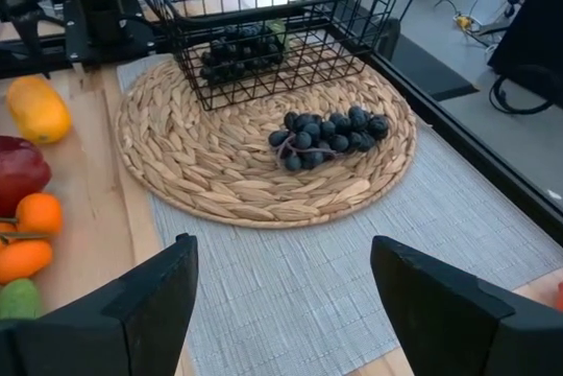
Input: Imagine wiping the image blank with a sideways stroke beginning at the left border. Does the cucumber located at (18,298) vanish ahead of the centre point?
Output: yes
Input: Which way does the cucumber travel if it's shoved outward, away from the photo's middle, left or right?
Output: left
